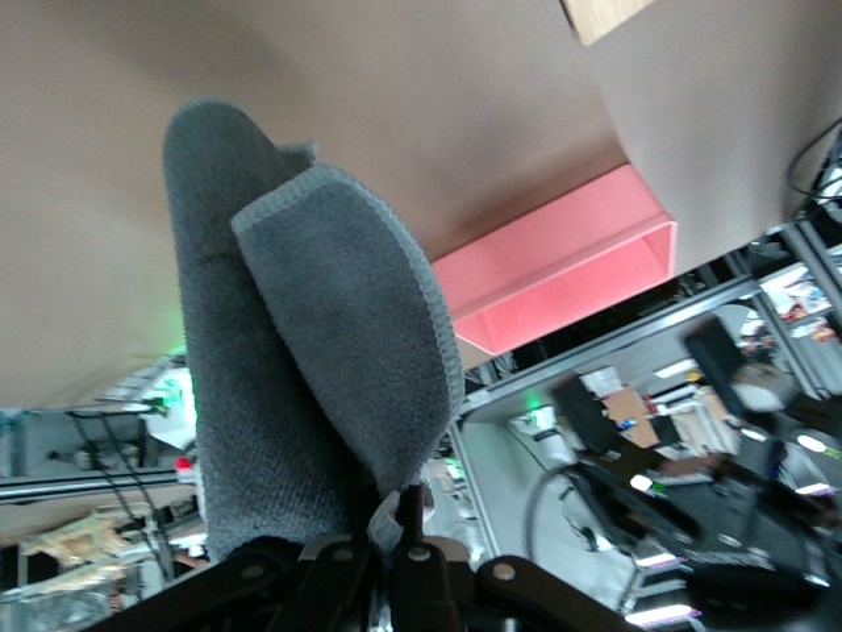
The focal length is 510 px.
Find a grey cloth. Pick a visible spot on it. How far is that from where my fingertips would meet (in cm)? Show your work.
Where the fingertips would meet: at (393, 514), depth ≈ 16.4 cm
Grey cloth: at (346, 282), depth ≈ 15.3 cm
Forward = object depth - fingertip depth = 15.3 - 16.4 = -1.1 cm
Right of the fingertips ≈ -1.3 cm
Down from the fingertips ≈ -7.4 cm
Distance = sqrt(forward^2 + right^2 + down^2) = sqrt((-1.1)^2 + (-1.3)^2 + (-7.4)^2) = 7.6 cm
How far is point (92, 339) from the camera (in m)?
0.66
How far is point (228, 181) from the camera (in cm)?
17.4
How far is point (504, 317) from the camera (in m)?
0.93
